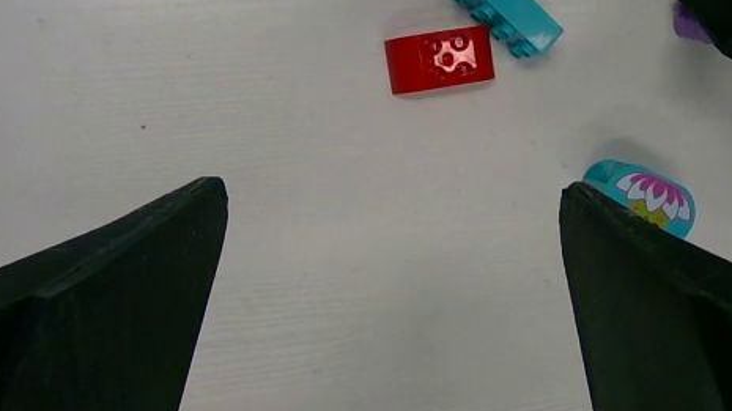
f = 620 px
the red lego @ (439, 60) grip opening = 3 centimeters
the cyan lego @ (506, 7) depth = 34 centimeters
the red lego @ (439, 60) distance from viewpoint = 34 centimeters
